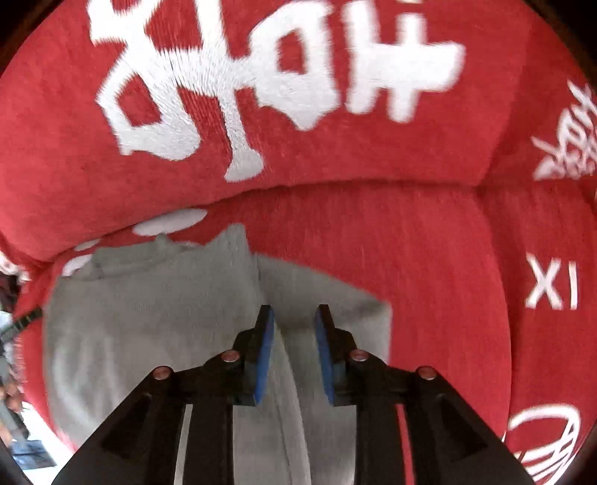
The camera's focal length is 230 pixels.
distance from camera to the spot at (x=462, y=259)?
132 millimetres.
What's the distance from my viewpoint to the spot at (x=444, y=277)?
131 millimetres.
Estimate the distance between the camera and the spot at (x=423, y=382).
61 millimetres.
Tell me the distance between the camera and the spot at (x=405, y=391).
64 millimetres.
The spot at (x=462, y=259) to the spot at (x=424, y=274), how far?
34 millimetres.
